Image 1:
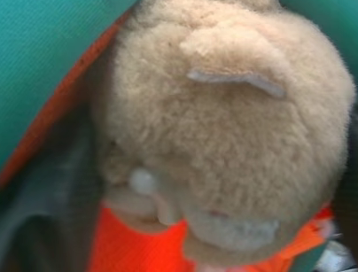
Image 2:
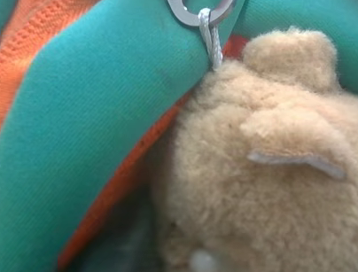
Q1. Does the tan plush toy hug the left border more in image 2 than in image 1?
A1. No.

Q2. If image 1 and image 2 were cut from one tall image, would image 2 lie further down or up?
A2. Up.

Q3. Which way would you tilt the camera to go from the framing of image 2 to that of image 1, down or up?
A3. Down.

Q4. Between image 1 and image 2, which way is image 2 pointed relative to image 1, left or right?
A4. Left.

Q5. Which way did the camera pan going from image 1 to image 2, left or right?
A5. Left.

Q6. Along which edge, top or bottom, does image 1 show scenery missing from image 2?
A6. Bottom.

